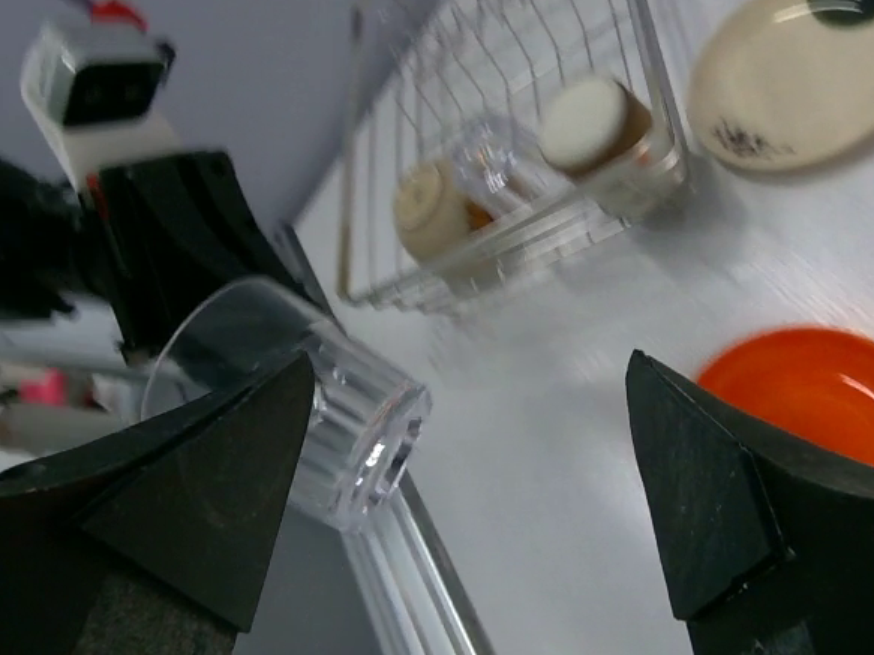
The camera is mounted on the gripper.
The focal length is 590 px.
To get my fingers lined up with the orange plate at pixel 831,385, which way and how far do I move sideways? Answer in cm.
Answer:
19.7 cm right
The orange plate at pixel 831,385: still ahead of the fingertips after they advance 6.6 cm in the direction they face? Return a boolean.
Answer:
true
